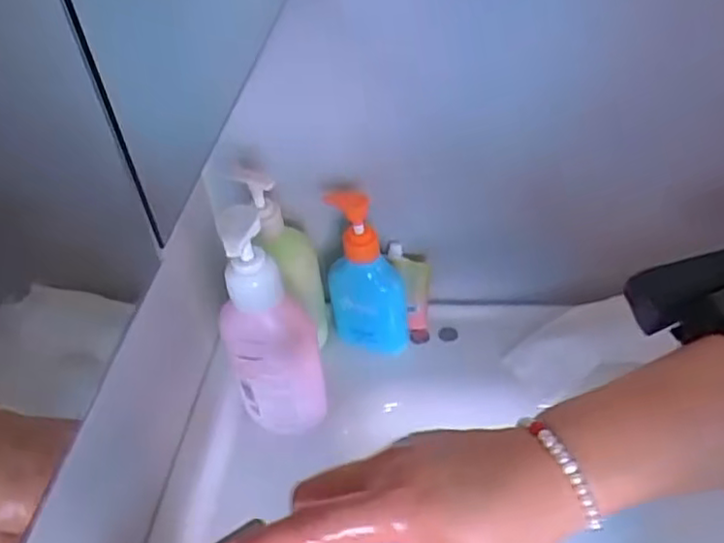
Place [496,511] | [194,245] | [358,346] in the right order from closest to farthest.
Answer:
1. [496,511]
2. [194,245]
3. [358,346]

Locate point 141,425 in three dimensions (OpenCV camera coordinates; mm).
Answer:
(-169, 117, 504)

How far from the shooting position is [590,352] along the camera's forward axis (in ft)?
1.97

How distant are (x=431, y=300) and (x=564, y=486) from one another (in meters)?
0.39

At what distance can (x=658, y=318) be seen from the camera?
14.22 inches

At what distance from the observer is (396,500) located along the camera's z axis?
0.29 m

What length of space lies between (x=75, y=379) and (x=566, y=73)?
1.791 feet

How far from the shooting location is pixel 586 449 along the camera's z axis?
29.6cm

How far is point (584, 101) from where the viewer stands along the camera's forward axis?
55.4cm

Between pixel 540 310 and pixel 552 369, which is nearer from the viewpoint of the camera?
pixel 552 369

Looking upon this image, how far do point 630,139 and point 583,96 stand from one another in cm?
7.7

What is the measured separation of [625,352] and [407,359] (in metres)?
0.20

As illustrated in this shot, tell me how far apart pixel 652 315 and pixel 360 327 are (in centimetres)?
30.4

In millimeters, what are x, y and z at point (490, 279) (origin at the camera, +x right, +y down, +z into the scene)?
(131, 8, 669)

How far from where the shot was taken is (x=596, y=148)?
60.0cm

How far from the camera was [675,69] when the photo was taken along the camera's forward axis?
1.775 ft

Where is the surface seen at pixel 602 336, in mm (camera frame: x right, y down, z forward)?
(220, 60, 603)

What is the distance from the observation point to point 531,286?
0.67 m

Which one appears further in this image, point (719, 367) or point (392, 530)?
point (719, 367)

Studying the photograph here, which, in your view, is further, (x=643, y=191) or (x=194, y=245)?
(x=643, y=191)

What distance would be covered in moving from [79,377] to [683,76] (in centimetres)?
62.9

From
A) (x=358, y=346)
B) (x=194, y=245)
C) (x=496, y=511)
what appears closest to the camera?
(x=496, y=511)

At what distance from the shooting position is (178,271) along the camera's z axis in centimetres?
55.3
